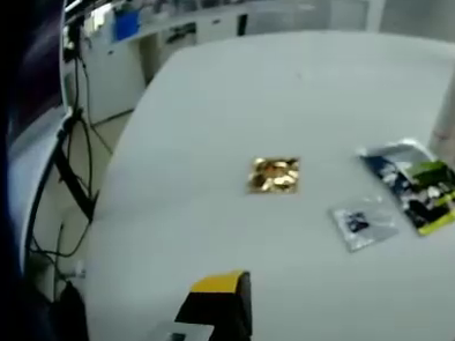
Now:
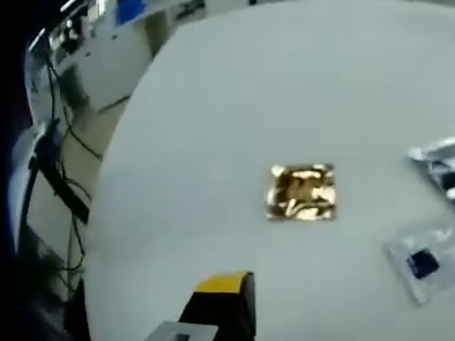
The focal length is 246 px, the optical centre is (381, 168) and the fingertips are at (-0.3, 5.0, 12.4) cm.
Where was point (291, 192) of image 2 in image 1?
[266, 174]
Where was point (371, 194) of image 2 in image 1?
[325, 177]
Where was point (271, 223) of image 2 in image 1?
[250, 196]
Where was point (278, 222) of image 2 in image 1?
[255, 195]
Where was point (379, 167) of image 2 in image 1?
[334, 160]
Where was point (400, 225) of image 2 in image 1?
[345, 199]
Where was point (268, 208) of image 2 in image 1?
[248, 184]
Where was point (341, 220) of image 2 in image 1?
[301, 193]
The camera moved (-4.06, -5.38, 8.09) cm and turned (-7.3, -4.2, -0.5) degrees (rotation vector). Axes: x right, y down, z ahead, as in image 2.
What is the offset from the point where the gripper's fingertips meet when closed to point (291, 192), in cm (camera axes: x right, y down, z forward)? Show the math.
Match in image 1: (266, 174)
Lens distortion: significant, but it mostly cancels in the depth
Corrected for the turn = (266, 174) rotated by (7.3, 4.2, 0.5) degrees = (287, 142)
Disparity in y = 142 - 192 = -50 px
Pixels from centre = 142 - 168 = -26 px
Depth = (focal length * move down - pixels from centre * move ahead) / disparity = (246 * (-5.38) - (-26) * 8.09) / (-50) = (-1323.48 - (-210.34)) / (-50) = -1113.14 / (-50) = 22.3 cm
Right of the camera ~ -8.5 cm
Down from the camera ~ 2.2 cm
Offset = (right, down, depth) - fingertips = (-8.5, 2.2, 22.3) - (-0.3, 5.0, 12.4) = (-8.2, -2.8, 9.9) cm
Between the fingers? no
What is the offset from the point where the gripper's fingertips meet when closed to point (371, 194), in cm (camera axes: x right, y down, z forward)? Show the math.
Match in image 1: (325, 177)
Lens distortion: small
Corrected for the turn = (325, 177) rotated by (7.3, 4.2, 0.5) degrees = (344, 145)
Disparity in y = 145 - 194 = -49 px
Pixels from centre = 145 - 168 = -23 px
Depth = (focal length * move down - pixels from centre * move ahead) / disparity = (246 * (-5.38) - (-23) * 8.09) / (-49) = (-1323.48 - (-186.07)) / (-49) = -1137.41 / (-49) = 23.2 cm
Right of the camera = (x - centre x) * depth / focal length = (371 - 381) * 23.2 / 246 = -0.9 cm
Down from the camera = (y - centre y) * depth / focal length = (194 - 168) * 23.2 / 246 = 2.5 cm
Offset = (right, down, depth) - fingertips = (-0.9, 2.5, 23.2) - (-0.3, 5.0, 12.4) = (-0.6, -2.5, 10.8) cm
Between the fingers? no
